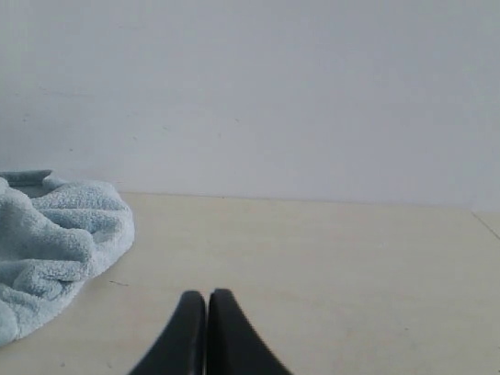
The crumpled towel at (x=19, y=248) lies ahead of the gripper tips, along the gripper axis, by 315 mm.
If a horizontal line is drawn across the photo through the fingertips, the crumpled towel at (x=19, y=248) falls above it.
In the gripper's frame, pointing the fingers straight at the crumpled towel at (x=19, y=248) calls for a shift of 189 mm to the left and 132 mm down.
